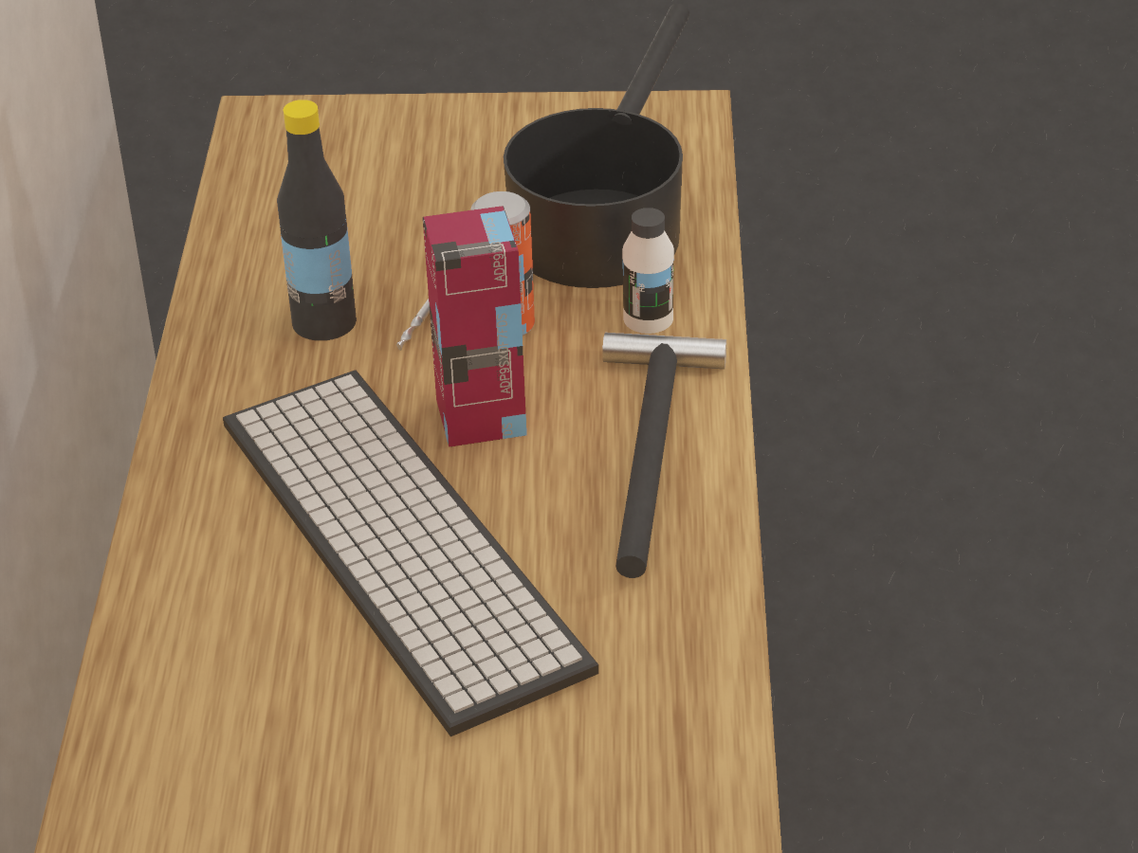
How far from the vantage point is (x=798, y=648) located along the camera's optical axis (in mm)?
2923

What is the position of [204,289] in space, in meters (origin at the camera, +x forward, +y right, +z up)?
(2.245, -0.347, 0.130)

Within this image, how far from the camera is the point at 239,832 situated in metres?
1.722

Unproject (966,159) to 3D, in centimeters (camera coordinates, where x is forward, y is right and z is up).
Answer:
(376.3, 63.4, 42.5)

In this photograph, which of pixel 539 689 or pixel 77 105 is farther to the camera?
pixel 77 105

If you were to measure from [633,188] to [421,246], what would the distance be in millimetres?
221

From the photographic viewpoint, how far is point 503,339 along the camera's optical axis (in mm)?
1993

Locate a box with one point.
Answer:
(476,325)

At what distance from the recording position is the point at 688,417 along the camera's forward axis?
2079mm

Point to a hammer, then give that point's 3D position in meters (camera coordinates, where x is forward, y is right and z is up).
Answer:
[652,426], at (2.030, 0.072, 0.000)

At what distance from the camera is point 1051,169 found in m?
3.736

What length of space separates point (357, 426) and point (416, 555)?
17.8 cm

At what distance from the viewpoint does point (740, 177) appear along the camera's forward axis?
3738 mm

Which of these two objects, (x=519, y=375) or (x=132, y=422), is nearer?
(x=519, y=375)

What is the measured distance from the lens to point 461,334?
198.0cm

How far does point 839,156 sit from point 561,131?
154.3cm

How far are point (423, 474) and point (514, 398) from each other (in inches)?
4.16

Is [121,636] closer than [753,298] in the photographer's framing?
Yes

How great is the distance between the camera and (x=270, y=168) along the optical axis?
240.5cm
